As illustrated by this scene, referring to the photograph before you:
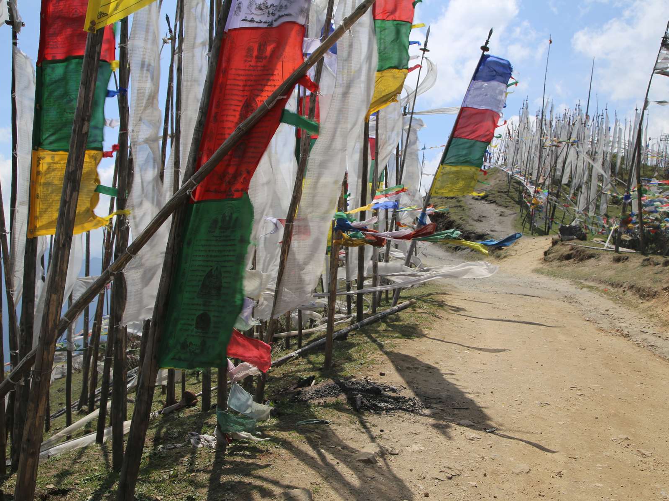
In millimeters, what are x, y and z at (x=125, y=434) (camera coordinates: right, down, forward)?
(-1911, 1685, 4720)

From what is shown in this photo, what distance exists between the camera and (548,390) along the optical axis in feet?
16.4

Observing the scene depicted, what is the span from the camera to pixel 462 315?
8405 mm

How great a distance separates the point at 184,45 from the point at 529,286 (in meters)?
10.2

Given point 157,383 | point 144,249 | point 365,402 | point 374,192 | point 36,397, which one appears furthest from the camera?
point 374,192

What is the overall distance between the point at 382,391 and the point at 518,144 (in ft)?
114

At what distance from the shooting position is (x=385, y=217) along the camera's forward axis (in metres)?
8.55

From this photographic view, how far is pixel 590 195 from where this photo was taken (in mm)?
19878

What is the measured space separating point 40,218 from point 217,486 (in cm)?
224

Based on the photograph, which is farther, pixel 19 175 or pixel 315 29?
pixel 315 29

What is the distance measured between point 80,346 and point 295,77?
9.97m

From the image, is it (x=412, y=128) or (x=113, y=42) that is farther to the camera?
(x=412, y=128)

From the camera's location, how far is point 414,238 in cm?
487

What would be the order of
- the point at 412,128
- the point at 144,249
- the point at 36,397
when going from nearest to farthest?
1. the point at 36,397
2. the point at 144,249
3. the point at 412,128

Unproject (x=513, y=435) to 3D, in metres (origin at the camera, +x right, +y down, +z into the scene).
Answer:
(1.39, 1.44, 3.99)

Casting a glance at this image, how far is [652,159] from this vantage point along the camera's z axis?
42756 mm

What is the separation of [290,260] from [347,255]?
3002 mm

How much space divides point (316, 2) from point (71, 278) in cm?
399

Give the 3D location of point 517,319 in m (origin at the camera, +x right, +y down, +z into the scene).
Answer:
(2.91, 1.09, 8.17)

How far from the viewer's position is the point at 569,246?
579 inches

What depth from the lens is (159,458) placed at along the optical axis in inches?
143

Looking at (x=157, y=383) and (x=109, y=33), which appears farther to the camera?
(x=157, y=383)

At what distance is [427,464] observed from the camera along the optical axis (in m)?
3.44
